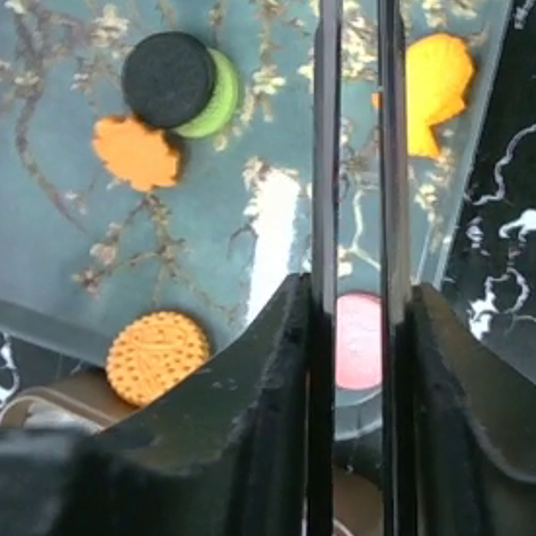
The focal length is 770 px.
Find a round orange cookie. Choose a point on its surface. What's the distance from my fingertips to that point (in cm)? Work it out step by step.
Where the fingertips would meet: at (361, 295), depth ~ 14.9 cm
Round orange cookie: at (160, 347), depth ~ 36.7 cm
Ahead = object depth - fingertip depth = 36.7 - 14.9 = 21.8 cm
Right of the fingertips ~ -9.9 cm
Down from the fingertips ~ 5.4 cm
Total distance = sqrt(ahead**2 + right**2 + down**2) = sqrt(21.8**2 + (-9.9)**2 + 5.4**2) = 24.5 cm
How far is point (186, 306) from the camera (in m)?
0.385
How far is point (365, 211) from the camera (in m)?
0.363
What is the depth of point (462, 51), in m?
0.338
